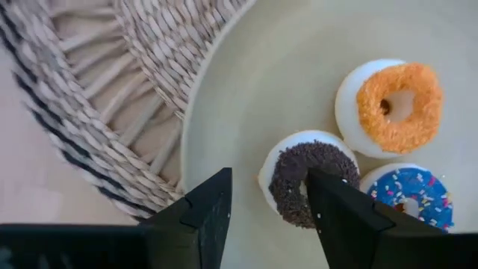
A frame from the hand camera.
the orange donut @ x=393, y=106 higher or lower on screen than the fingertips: higher
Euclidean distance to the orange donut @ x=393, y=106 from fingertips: 8 cm
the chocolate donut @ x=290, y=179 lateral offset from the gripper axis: 1 cm right
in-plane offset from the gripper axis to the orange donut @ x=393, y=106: 7 cm right, 3 cm up
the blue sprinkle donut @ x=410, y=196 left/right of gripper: right
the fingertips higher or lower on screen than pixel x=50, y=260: higher
